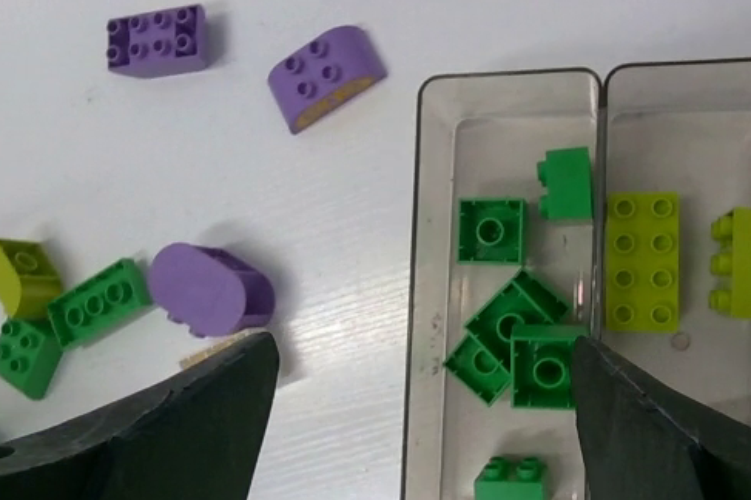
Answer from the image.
Question: Seen from the reverse side of a transparent slide of this photo, which side of the small green brick at (26, 351) is the dark green lego at (489, 222) on: left or right?
Answer: left

Question: If a laser dot intended for the small green brick at (26, 351) fell on the dark green lego at (489, 222), would the dot be off to the right or left of where it should be?
Answer: right

